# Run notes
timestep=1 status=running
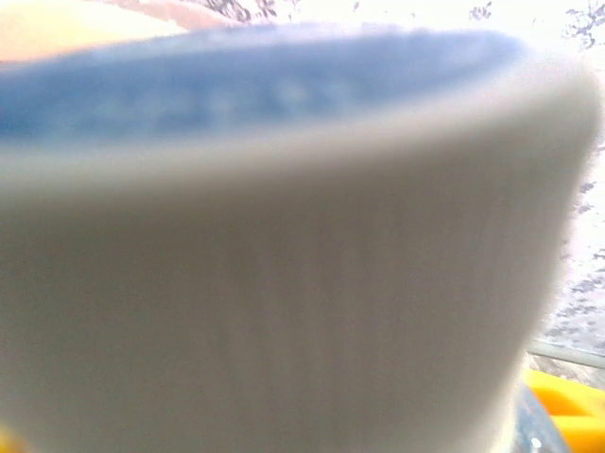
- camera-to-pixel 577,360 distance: 0.603 m
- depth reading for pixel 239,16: 0.197 m
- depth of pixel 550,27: 0.192 m
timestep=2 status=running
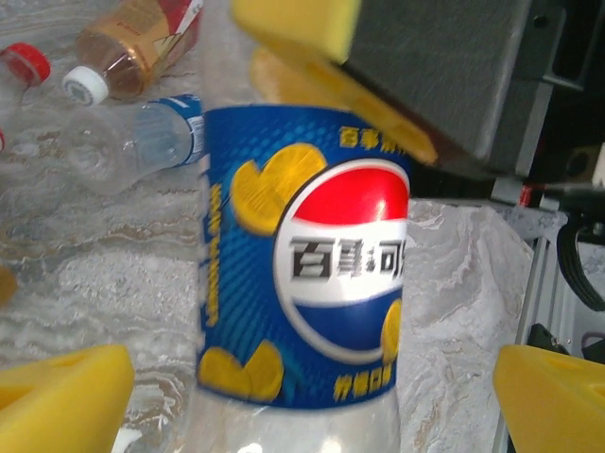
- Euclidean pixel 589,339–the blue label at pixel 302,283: 0.687 m
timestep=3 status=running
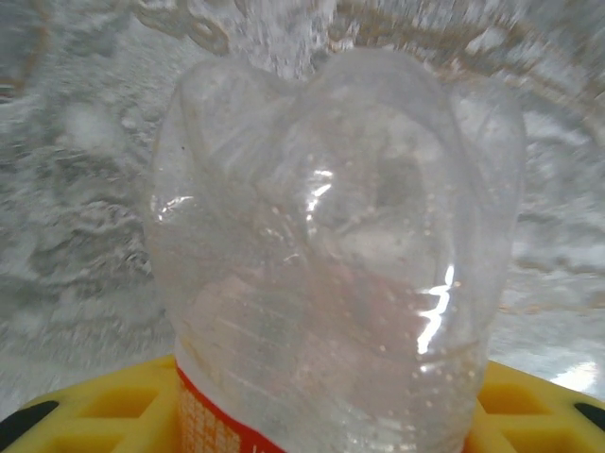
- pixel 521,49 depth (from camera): 0.150 m
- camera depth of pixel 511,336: 0.144 m
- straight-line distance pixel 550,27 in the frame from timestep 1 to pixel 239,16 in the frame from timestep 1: 0.164 m
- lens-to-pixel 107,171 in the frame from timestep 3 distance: 0.136 m
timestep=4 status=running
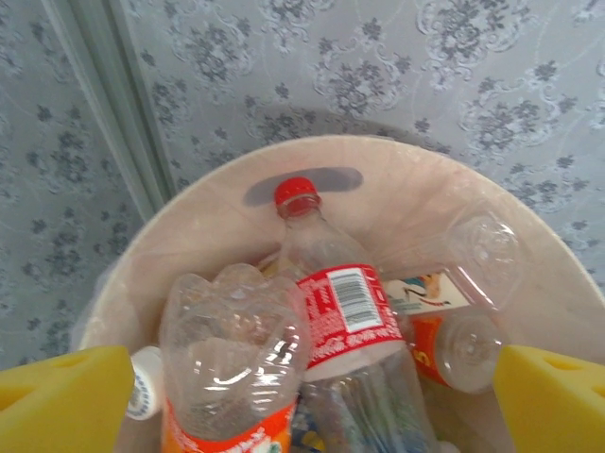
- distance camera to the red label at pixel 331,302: 0.192 m
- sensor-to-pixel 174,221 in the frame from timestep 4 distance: 0.210 m
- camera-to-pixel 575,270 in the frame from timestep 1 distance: 0.404 m
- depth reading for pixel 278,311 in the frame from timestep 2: 0.091 m
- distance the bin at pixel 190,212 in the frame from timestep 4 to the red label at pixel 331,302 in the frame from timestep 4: 0.098 m
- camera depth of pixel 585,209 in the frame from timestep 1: 0.316 m
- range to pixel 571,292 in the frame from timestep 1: 0.449 m
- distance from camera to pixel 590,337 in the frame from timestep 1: 0.575 m
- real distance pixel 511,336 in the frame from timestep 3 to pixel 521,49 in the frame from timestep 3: 0.116 m
